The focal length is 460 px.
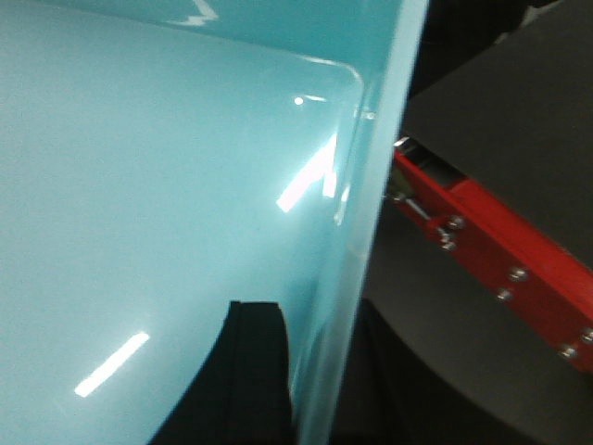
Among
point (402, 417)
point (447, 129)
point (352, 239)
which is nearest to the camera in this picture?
point (402, 417)

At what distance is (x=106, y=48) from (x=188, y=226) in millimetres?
86

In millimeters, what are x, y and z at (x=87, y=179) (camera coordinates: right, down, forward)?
(-83, -12, 184)

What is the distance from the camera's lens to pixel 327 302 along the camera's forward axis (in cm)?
10.8

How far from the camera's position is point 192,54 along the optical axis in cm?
19.8

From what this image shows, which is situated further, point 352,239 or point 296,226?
point 296,226

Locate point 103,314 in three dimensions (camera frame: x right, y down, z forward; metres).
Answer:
(-0.072, 0.040, 0.171)

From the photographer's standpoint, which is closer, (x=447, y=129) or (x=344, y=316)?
(x=344, y=316)

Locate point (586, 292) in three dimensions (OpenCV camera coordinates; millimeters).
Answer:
(255, 74, 405)

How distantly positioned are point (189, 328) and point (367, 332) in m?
0.096

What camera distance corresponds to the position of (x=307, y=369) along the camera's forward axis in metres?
0.100

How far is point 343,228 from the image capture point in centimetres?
12.3

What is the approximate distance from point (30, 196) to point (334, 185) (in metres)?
0.120

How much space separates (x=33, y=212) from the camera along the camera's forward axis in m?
0.182

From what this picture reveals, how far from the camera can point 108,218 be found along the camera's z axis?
0.182 metres

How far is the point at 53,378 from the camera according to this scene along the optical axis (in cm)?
16.3

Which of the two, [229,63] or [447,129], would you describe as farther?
[447,129]

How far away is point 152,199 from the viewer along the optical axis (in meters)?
0.184

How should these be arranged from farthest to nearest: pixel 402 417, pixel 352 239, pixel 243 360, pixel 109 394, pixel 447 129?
pixel 447 129 > pixel 109 394 > pixel 352 239 > pixel 243 360 > pixel 402 417

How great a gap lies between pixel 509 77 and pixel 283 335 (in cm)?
58.2

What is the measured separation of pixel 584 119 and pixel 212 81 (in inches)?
19.10

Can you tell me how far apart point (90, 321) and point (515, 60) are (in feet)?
1.953

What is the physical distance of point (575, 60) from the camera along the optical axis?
56.5 cm
